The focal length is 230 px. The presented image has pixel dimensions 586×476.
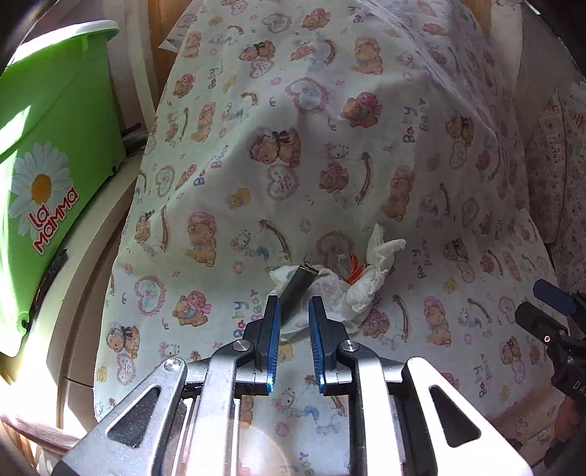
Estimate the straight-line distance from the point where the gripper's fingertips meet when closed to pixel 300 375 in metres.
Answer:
0.06

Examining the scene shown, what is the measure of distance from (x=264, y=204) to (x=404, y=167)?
0.12 meters

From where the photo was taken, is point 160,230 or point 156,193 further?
point 156,193

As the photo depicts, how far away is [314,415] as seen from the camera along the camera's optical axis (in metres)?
0.12

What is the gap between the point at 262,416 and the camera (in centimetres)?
11.7

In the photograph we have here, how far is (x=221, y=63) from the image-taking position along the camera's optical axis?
17.6 centimetres

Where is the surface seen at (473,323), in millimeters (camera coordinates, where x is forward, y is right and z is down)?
(149, 170, 75)

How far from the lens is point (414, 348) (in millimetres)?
145

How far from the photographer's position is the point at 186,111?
0.647ft

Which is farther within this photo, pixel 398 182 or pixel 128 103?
pixel 128 103

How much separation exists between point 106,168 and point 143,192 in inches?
5.68

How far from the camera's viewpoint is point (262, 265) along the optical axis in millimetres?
183

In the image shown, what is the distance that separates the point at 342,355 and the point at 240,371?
0.118 feet

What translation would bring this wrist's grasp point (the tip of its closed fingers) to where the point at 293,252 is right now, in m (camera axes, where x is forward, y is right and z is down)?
(0.055, 0.002, -0.028)

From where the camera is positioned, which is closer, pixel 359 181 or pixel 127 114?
pixel 359 181

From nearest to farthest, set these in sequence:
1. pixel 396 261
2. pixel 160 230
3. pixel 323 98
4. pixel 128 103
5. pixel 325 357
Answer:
pixel 325 357
pixel 323 98
pixel 160 230
pixel 396 261
pixel 128 103

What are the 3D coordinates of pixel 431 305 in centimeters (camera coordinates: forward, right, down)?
(16.7, 12.4, 5.4)

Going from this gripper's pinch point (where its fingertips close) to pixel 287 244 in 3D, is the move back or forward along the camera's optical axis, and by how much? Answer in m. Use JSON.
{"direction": "forward", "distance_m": 0.053}

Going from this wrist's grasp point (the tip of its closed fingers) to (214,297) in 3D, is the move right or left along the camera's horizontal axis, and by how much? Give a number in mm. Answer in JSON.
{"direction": "left", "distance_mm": 63}

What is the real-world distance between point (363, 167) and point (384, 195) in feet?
0.10

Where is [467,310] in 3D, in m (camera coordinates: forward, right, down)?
(0.159, 0.168, 0.063)

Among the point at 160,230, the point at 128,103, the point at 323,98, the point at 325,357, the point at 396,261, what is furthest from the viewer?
the point at 128,103

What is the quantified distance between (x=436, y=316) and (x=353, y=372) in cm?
14.5

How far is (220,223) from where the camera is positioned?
17.1 centimetres

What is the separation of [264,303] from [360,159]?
0.14 m

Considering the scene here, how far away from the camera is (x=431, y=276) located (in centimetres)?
18.6

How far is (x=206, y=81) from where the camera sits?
186mm
